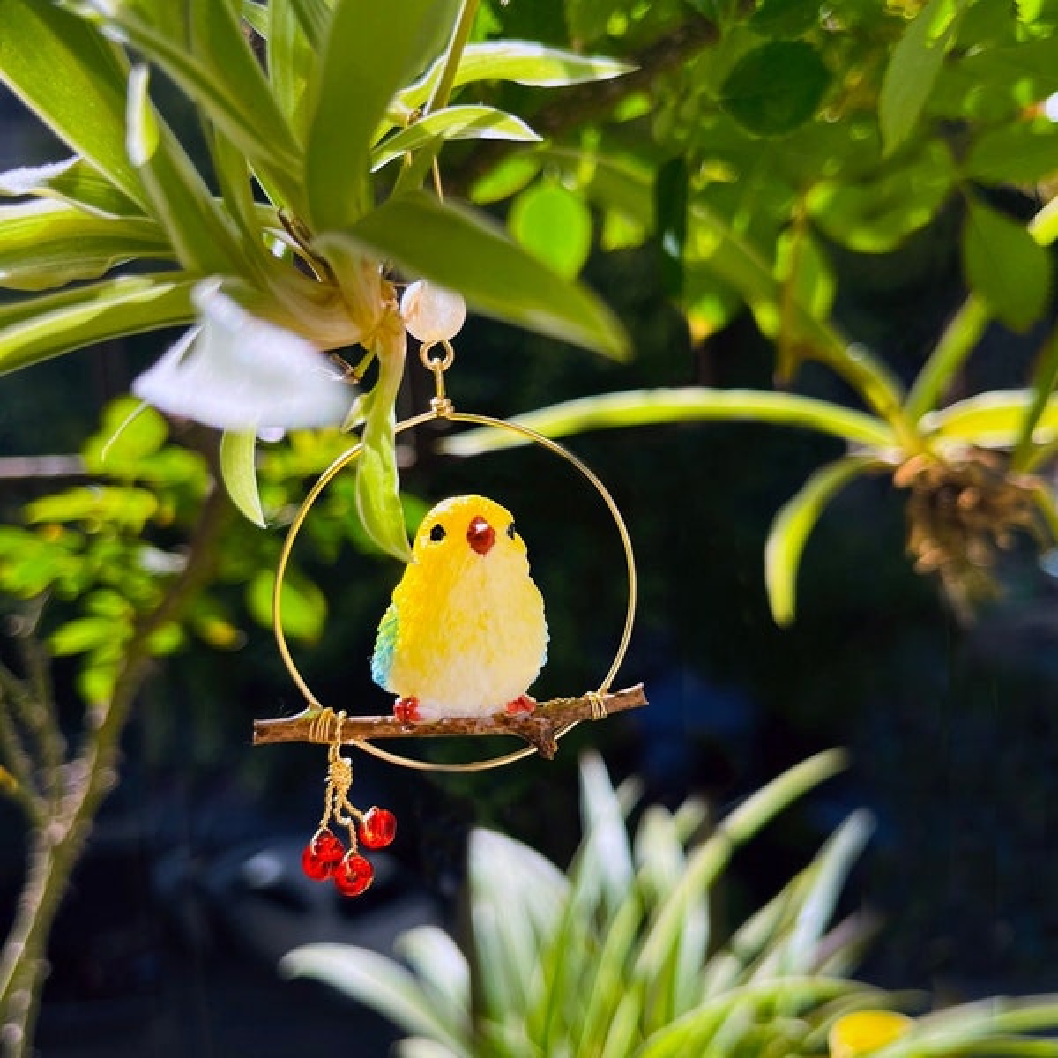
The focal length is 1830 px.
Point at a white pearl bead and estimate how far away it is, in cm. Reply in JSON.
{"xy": [432, 312], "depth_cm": 36.9}
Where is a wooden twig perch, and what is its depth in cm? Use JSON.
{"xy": [498, 723], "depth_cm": 39.3}
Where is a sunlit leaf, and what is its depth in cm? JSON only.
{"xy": [681, 411], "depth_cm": 58.5}
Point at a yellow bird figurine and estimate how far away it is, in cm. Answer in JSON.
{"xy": [462, 618], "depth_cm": 39.8}
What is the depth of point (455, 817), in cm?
72.2
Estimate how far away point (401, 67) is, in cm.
29.2
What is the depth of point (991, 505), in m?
0.54
